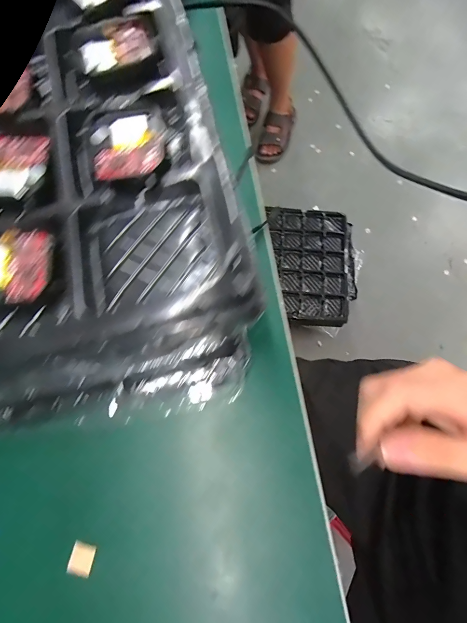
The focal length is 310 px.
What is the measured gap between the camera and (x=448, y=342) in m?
0.95

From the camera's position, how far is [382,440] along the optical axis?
7.68 inches

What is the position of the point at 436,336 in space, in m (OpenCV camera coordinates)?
(0.639, 0.078, 0.965)

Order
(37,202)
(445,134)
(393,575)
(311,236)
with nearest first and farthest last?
(37,202), (393,575), (311,236), (445,134)

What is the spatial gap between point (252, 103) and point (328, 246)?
709mm

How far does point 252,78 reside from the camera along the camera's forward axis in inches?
45.41

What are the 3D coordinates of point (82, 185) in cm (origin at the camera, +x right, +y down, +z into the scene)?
(-7.2, -6.0, 14.6)

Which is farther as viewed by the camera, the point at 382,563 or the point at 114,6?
the point at 382,563

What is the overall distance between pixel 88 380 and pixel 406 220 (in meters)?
1.27

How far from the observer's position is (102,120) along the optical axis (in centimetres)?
15.7

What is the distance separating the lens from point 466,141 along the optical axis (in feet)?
3.65

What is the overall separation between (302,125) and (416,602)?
1270 mm

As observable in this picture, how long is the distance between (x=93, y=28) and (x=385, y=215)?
47.55 inches

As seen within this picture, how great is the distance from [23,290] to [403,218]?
4.214 feet

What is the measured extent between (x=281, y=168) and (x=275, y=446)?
1023 mm

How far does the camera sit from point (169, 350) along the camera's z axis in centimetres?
16.0

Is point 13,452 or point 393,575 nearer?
point 13,452

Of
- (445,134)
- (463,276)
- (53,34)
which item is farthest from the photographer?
(445,134)

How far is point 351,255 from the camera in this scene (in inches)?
36.63

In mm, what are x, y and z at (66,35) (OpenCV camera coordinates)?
(-95, -157, 174)

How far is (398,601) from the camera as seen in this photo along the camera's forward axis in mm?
346

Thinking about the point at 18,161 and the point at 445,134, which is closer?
the point at 18,161

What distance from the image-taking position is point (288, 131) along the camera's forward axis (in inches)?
44.11
